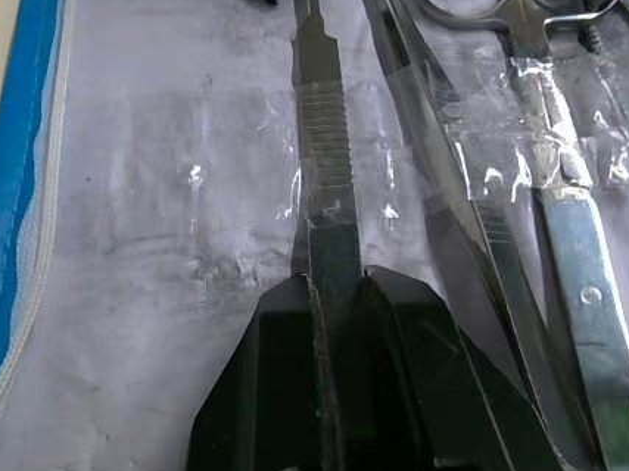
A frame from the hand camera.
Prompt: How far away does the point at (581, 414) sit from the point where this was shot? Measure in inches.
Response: 4in

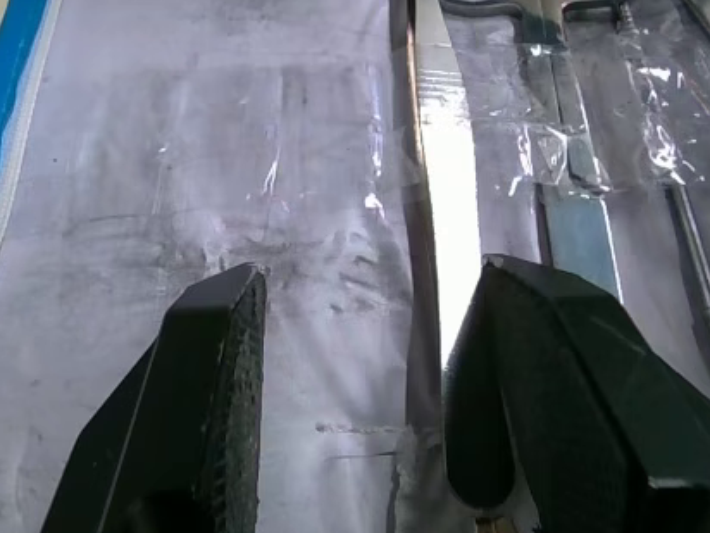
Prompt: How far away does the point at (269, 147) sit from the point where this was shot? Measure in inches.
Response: 5in

